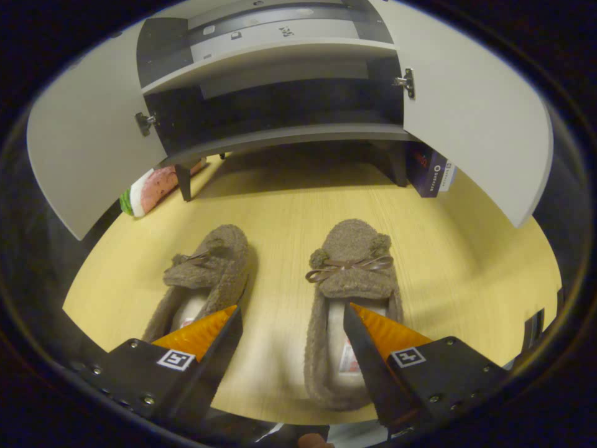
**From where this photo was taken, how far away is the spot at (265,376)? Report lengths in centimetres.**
Around 14.9 centimetres.

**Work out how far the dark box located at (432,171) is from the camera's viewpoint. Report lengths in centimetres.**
Approximately 28.0 centimetres.

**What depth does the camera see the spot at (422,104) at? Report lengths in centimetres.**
The depth is 18.3 centimetres.

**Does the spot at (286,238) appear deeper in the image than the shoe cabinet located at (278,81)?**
No

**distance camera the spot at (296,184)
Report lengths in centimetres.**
About 40.3 centimetres from the camera.

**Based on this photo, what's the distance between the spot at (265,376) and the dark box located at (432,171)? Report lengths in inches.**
About 16.3 inches.

